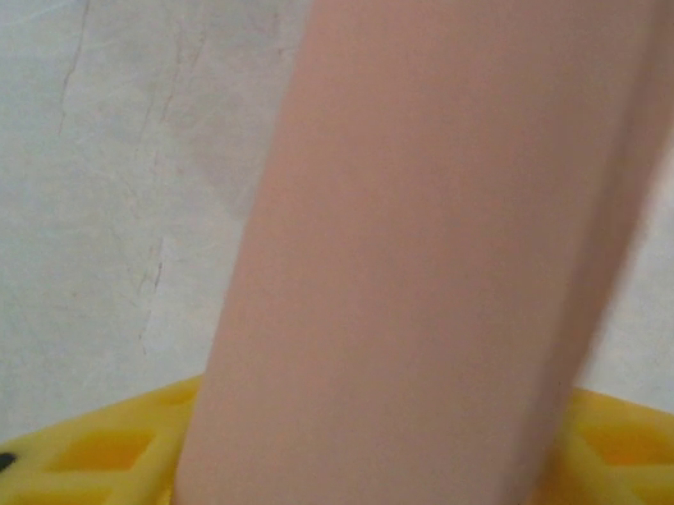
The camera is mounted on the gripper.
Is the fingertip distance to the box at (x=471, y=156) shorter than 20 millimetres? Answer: no
